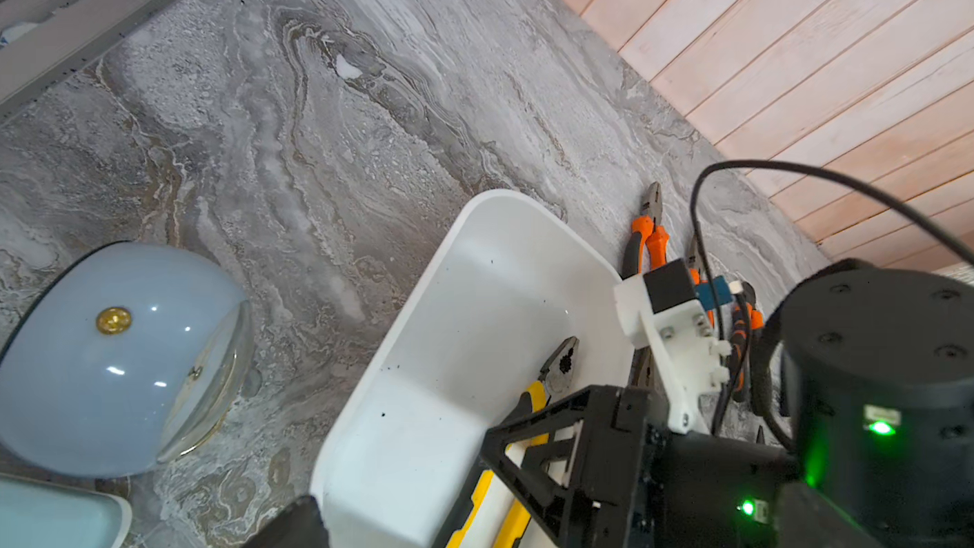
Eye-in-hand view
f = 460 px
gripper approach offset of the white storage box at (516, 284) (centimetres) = 26.9
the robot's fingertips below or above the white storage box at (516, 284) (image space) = below
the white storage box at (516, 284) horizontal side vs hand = left
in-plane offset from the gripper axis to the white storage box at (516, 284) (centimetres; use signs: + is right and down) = (-3.0, 11.5)
